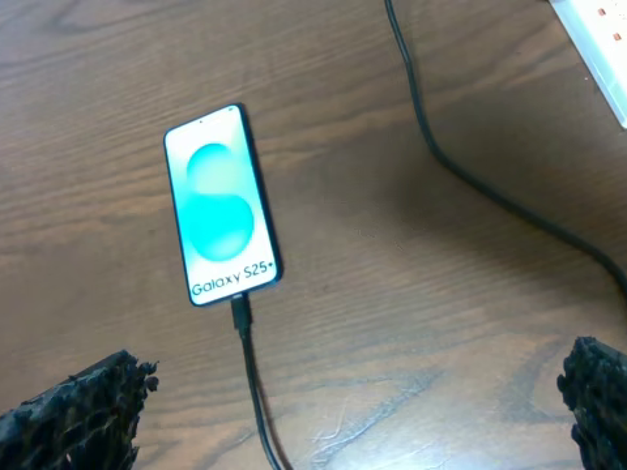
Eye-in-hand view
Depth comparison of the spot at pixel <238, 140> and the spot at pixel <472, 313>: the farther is the spot at pixel <238, 140>.
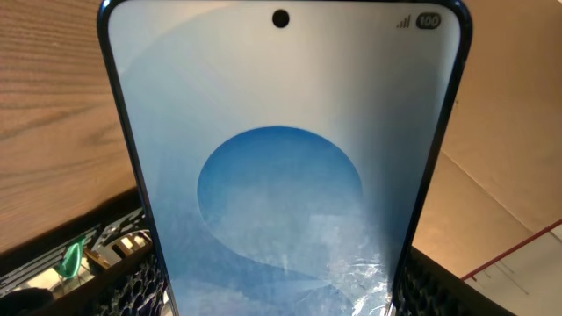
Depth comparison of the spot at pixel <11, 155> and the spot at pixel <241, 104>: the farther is the spot at pixel <11, 155>.
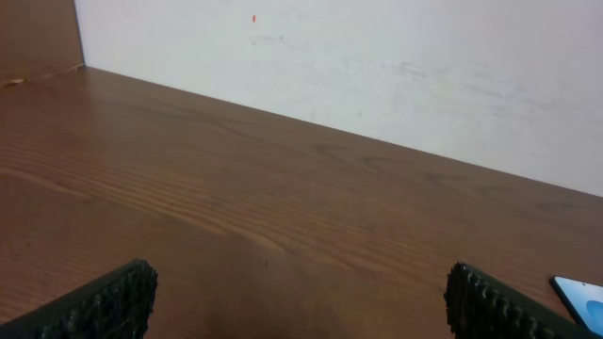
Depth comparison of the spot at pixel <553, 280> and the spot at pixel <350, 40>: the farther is the spot at pixel <350, 40>.
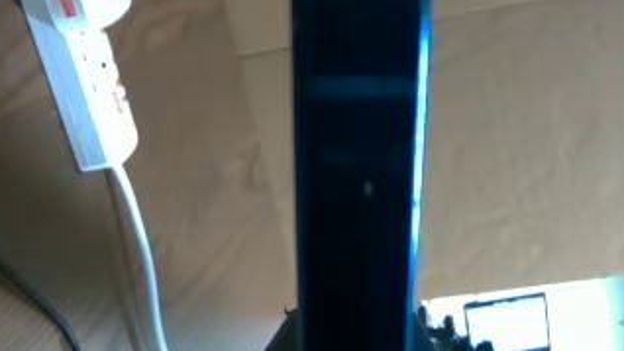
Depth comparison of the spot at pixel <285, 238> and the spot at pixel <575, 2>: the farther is the spot at pixel <285, 238>.
